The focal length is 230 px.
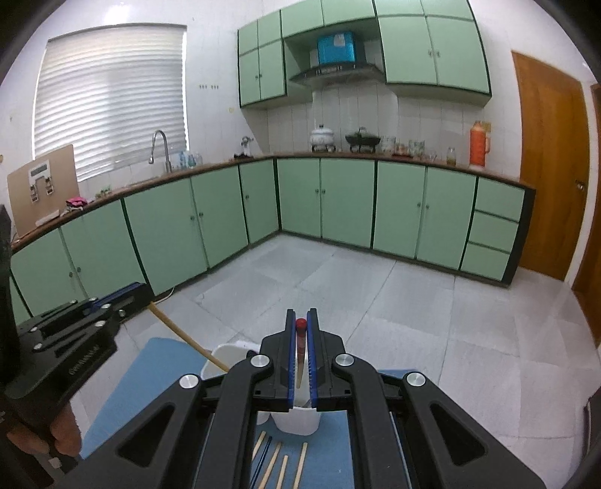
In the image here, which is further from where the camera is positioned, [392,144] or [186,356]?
[392,144]

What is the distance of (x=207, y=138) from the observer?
73.36 inches

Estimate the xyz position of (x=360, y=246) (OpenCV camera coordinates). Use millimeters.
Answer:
(493, -76, 1868)

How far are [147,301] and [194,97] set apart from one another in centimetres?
224.8

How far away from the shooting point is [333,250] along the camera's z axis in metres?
1.916

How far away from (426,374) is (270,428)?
83.9 cm

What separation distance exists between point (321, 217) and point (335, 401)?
1.937 meters

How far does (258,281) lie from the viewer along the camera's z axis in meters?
1.553

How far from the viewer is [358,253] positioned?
1.845m

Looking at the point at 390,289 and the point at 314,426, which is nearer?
the point at 314,426

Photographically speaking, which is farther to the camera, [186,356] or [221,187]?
[221,187]

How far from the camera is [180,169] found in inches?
67.31

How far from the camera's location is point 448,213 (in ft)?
4.300

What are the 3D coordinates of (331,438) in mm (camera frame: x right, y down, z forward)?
(45, 264, 257)

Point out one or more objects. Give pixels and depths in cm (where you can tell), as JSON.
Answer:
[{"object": "red-tipped chopstick", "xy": [301, 351]}, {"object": "blue mat", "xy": [162, 380], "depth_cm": 33.7}]

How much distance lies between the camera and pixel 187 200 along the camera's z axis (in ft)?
4.445

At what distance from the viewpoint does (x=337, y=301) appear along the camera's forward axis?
1.330 m

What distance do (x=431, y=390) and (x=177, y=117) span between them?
88.43 inches
